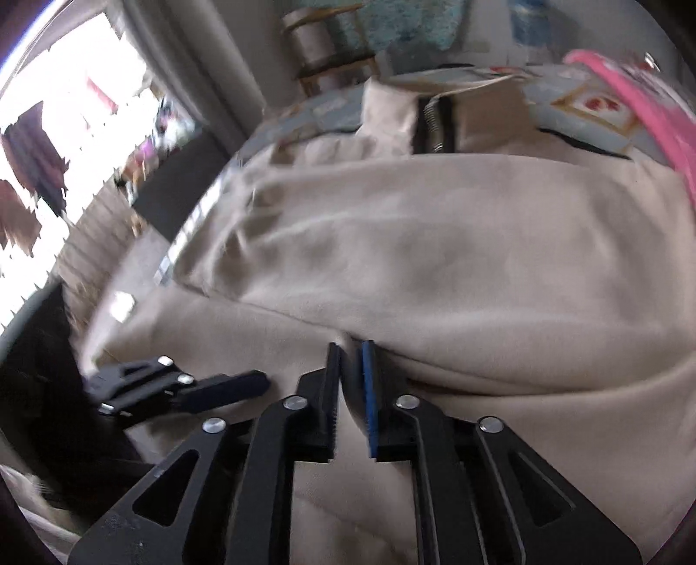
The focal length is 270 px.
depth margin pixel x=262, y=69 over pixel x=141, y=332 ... 94.1 cm
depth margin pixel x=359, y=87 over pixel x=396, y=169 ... 20.0 cm
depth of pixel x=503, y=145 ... 18.8 cm
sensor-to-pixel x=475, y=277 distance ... 13.8 cm
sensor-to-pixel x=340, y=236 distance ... 18.2 cm
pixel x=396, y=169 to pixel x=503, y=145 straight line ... 10.6 cm
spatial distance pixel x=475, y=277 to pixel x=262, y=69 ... 172.3 cm
